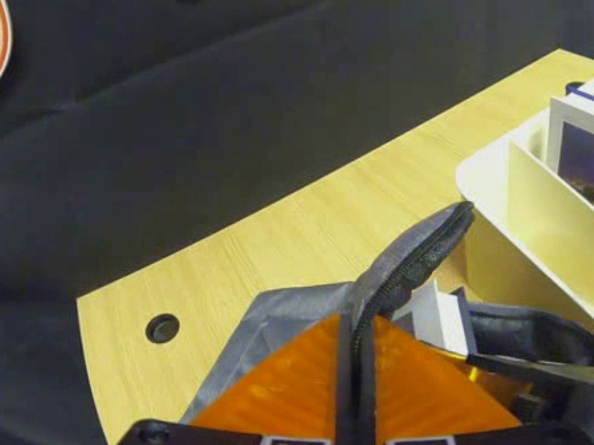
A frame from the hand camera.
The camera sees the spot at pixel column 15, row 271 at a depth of 56 cm.
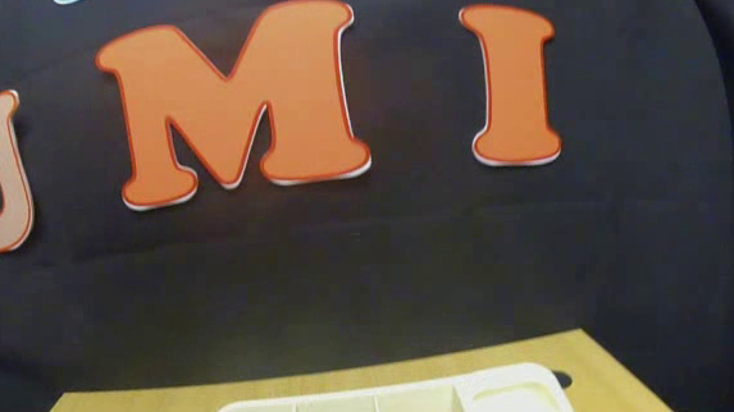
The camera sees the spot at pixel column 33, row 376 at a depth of 57 cm.
